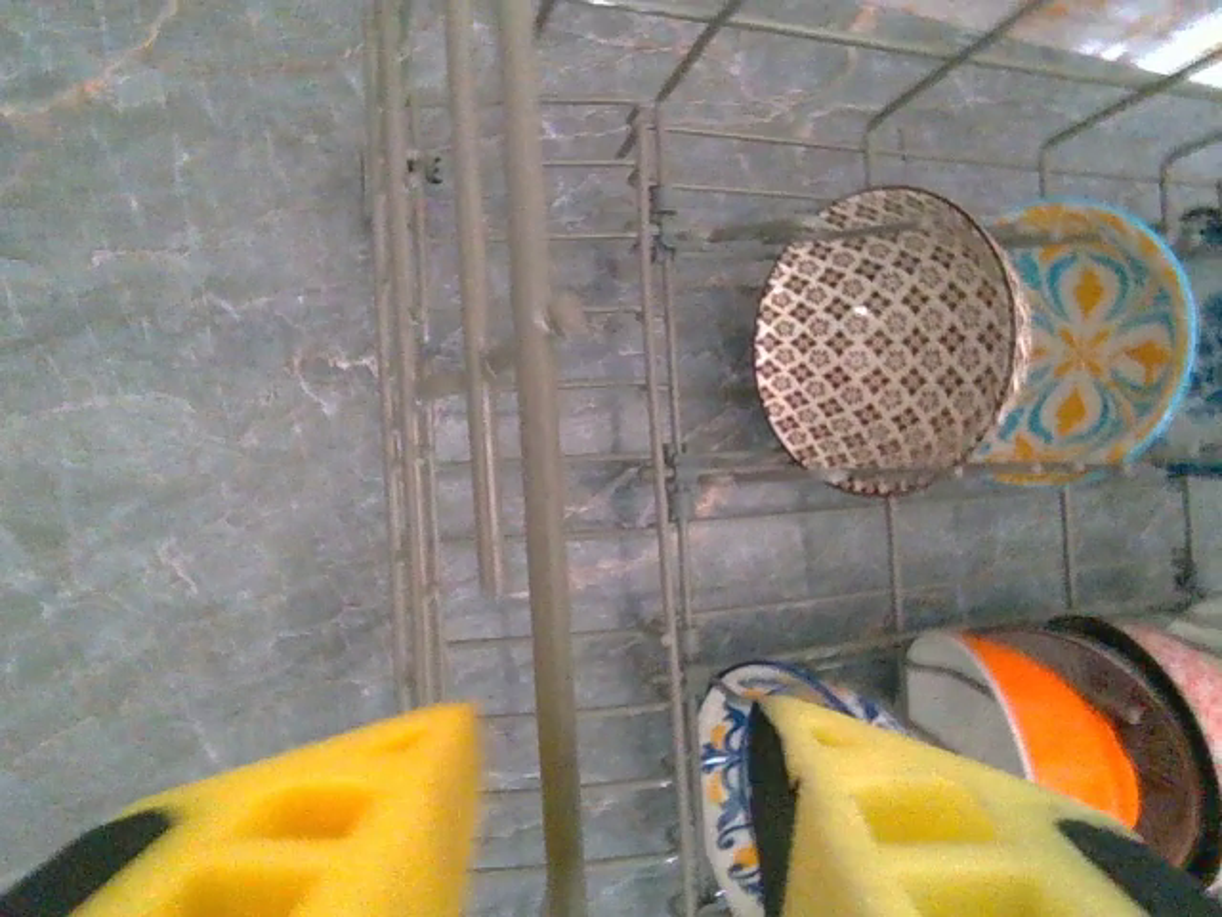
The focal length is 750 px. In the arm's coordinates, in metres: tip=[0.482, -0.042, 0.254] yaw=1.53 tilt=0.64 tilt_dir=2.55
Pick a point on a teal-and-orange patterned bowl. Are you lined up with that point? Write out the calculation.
Teal-and-orange patterned bowl: pixel (1098, 335)
Spot straight below the gripper: (412, 590)
Error right in the image ≈ 0.278 m
Error up in the image ≈ 0.105 m
Image right, in the arm's axes = (cos(yaw), sin(yaw)) = (cos(1.53), sin(1.53)) = (0.041, 0.999)
Image up, in the arm's axes = (-sin(yaw), cos(yaw)) = (-0.999, 0.041)
Move = error right × image right + error up × image up = 0.278 × (0.041, 0.999) + 0.105 × (-0.999, 0.041) = (-0.093, 0.282) m
Goal = tip + move = (0.482, -0.042) + (-0.093, 0.282) = (0.389, 0.240) m
Distance to move = √((-0.093)² + 0.282²) = 0.297 m
Lined up (within 0.02 m)? 0.297 ≥ 0.02, so no
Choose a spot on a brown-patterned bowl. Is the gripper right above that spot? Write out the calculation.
Brown-patterned bowl: pixel (888, 341)
Spot straight below the gripper: (412, 590)
Error right in the image ≈ 0.181 m
Error up in the image ≈ 0.099 m
Image right, in the arm's axes = (cos(yaw), sin(yaw)) = (cos(1.53), sin(1.53)) = (0.041, 0.999)
Image up, in the arm's axes = (-sin(yaw), cos(yaw)) = (-0.999, 0.041)
Move = error right × image right + error up × image up = 0.181 × (0.041, 0.999) + 0.099 × (-0.999, 0.041) = (-0.091, 0.185) m
Goal = tip + move = (0.482, -0.042) + (-0.091, 0.185) = (0.391, 0.143) m
Distance to move = √((-0.091)² + 0.185²) = 0.206 m
Lined up (within 0.02 m)? 0.206 ≥ 0.02, so no
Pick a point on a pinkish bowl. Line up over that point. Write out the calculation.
Pinkish bowl: pixel (1201, 679)
Spot straight below the gripper: (412, 590)
Error right in the image ≈ 0.288 m
Error up in the image ≈ -0.037 m
Image right, in the arm's axes = (cos(yaw), sin(yaw)) = (cos(1.53), sin(1.53)) = (0.041, 0.999)
Image up, in the arm's axes = (-sin(yaw), cos(yaw)) = (-0.999, 0.041)
Move = error right × image right + error up × image up = 0.288 × (0.041, 0.999) + (-0.037) × (-0.999, 0.041) = (0.049, 0.286) m
Goal = tip + move = (0.482, -0.042) + (0.049, 0.286) = (0.531, 0.244) m
Distance to move = √(0.049² + 0.286²) = 0.290 m
Lined up before the move (within 0.02 m)? 0.290 ≥ 0.02, so no
